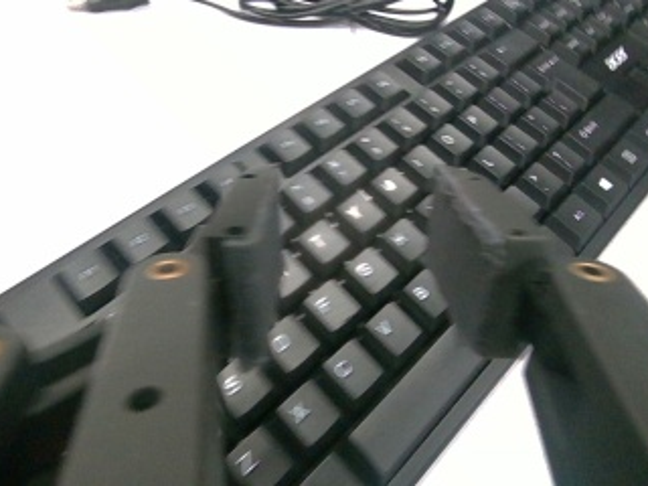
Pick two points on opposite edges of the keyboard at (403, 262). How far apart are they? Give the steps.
Actual size ≈ 12.8 cm
Opposite edges: (308, 108), (483, 393)
Size in pixels = sqrt((483 - 308)^2 + (393 - 108)^2) = 334 px
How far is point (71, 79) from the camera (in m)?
0.210
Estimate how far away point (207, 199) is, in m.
0.161
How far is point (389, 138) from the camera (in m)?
0.186
